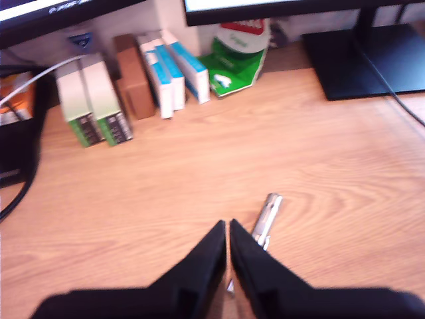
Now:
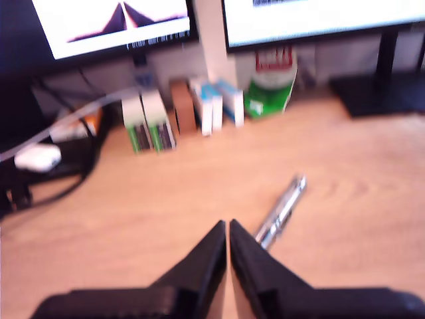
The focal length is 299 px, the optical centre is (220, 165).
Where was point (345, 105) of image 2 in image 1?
[320, 82]
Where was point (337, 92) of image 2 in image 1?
[311, 61]
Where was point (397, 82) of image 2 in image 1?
[375, 47]
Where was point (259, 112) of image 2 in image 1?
[225, 86]
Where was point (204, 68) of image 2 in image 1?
[156, 24]
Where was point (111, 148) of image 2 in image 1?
[53, 138]
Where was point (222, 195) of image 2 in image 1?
[192, 212]
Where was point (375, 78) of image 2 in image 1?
[352, 40]
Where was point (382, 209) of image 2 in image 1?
[358, 229]
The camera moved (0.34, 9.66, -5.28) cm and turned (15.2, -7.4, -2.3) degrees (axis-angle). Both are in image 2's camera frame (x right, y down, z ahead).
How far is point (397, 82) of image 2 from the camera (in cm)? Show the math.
In image 1: (375, 47)
Lens distortion: small
Corrected for the turn = (375, 47) rotated by (-15.2, 7.4, 2.3) degrees = (419, 133)
Shift in y = 133 - 82 = 51 px
Pixels from centre = 133 - 165 = -32 px
Depth = (focal length * move down - pixels from centre * move ahead) / shift = (299 * 9.66 - (-32) * (-5.28)) / 51 = (2888.34 - 168.96) / 51 = 2719.38 / 51 = 53.3 cm
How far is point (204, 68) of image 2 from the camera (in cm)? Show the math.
In image 1: (156, 24)
Lens distortion: small
Corrected for the turn = (156, 24) rotated by (-15.2, 7.4, 2.3) degrees = (203, 112)
Shift in y = 112 - 68 = 44 px
Pixels from centre = 112 - 165 = -53 px
Depth = (focal length * move down - pixels from centre * move ahead) / shift = (299 * 9.66 - (-53) * (-5.28)) / 44 = (2888.34 - 279.84) / 44 = 2608.5 / 44 = 59.3 cm
